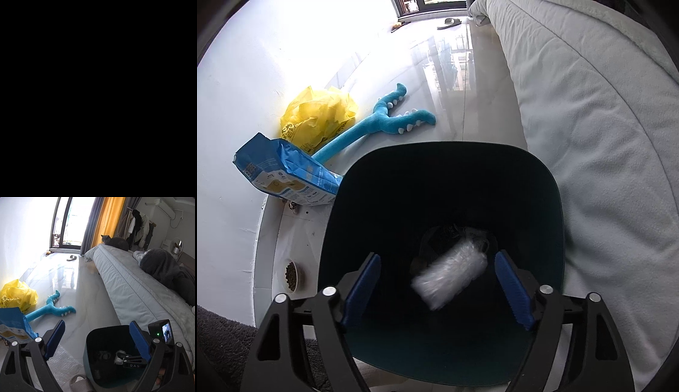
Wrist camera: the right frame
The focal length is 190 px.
Depth order question: does the surface at (511, 70) come after the surface at (555, 74) going away from the camera?
Yes
Can you tell how far the dark bin at (444, 168) is from the camera? Measure in inches.
7.9 inches
Which one is more in the foreground, the surface at (546, 152) or the surface at (553, 98)?
The surface at (553, 98)
